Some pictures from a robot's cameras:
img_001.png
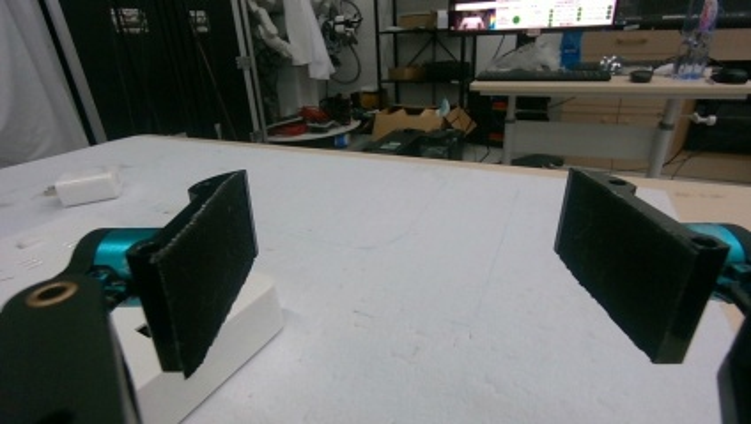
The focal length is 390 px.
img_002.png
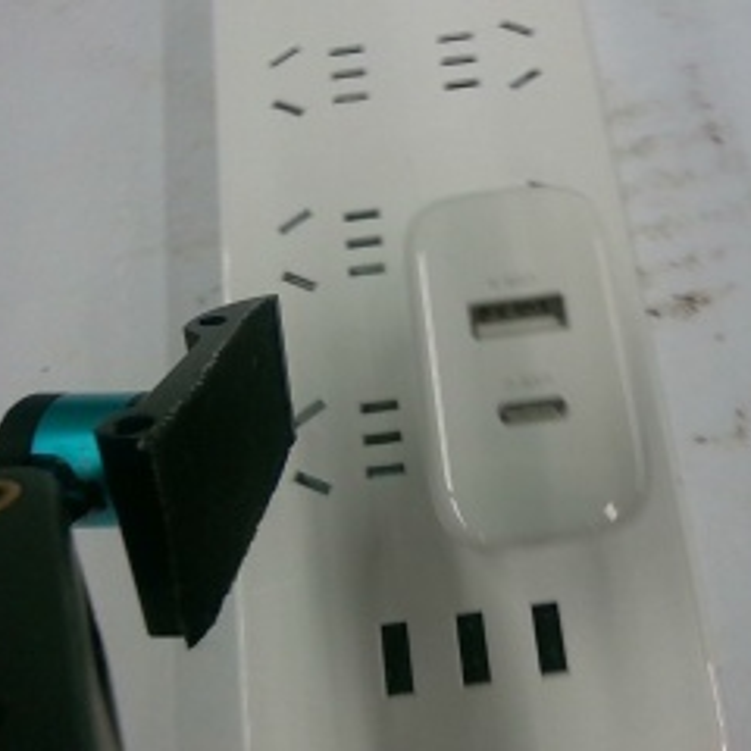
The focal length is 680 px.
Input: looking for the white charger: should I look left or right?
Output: Right
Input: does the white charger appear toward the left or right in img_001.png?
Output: Left
